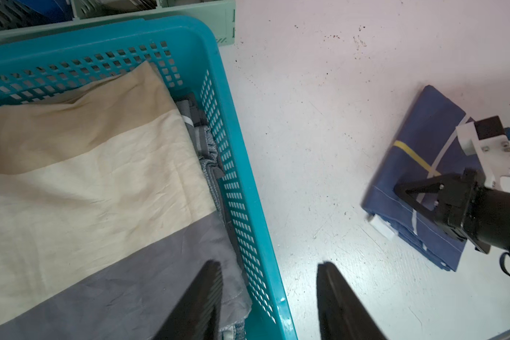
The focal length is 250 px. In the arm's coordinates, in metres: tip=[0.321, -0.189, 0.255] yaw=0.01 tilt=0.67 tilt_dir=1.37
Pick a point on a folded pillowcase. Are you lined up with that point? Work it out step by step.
Folded pillowcase: at (418, 126)
Spot straight below the gripper: (241, 219)
Gap right in the image ≈ 0.277 m
Gap up in the image ≈ 0.118 m
Image right, in the arm's axes = (cos(yaw), sin(yaw)) = (cos(0.01), sin(0.01)) = (1.000, 0.010)
Image up, in the arm's axes = (-sin(yaw), cos(yaw)) = (-0.010, 1.000)
Move = gap right * image right + gap up * image up = 0.277 * (1.000, 0.010) + 0.118 * (-0.010, 1.000) = (0.276, 0.121) m
Target = tip + move = (0.321, -0.189) + (0.276, 0.121) = (0.597, -0.068) m
Length of the move = sqrt(0.276^2 + 0.121^2) = 0.301 m
Lined up (within 0.02 m)? 0.301 >= 0.02, so no
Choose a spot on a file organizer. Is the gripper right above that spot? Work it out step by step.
File organizer: at (197, 12)
Spot straight below the gripper: (241, 219)
Gap right in the image ≈ -0.054 m
Gap up in the image ≈ 0.211 m
Image right, in the arm's axes = (cos(yaw), sin(yaw)) = (cos(0.01), sin(0.01)) = (1.000, 0.010)
Image up, in the arm's axes = (-sin(yaw), cos(yaw)) = (-0.010, 1.000)
Move = gap right * image right + gap up * image up = -0.054 * (1.000, 0.010) + 0.211 * (-0.010, 1.000) = (-0.056, 0.210) m
Target = tip + move = (0.321, -0.189) + (-0.056, 0.210) = (0.265, 0.021) m
Length of the move = sqrt((-0.056)^2 + 0.210^2) = 0.217 m
Lined up (within 0.02 m)? 0.217 >= 0.02, so no
